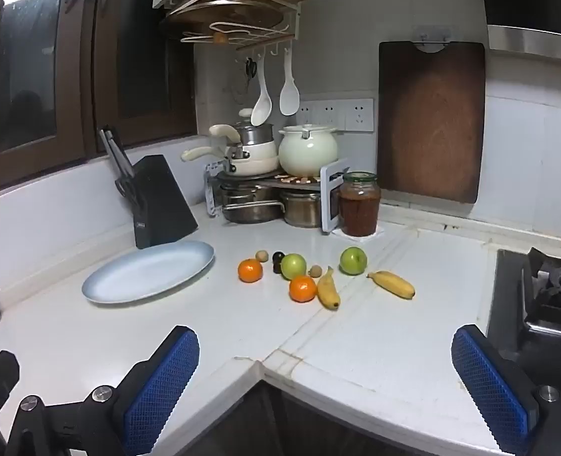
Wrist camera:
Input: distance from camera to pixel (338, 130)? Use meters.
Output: 0.830 meters or so.
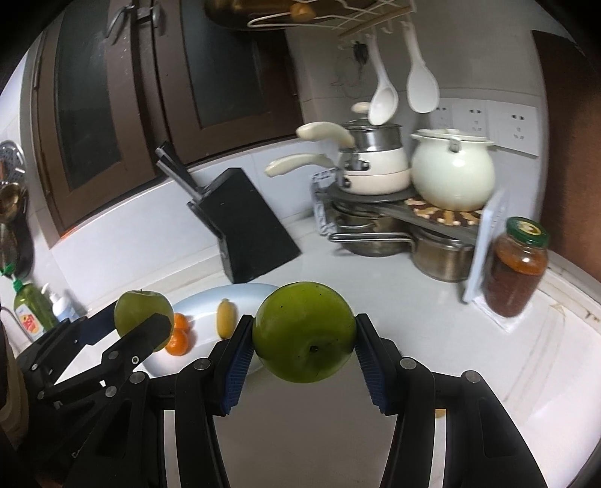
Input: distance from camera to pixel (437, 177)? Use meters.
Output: 0.301 meters or so.
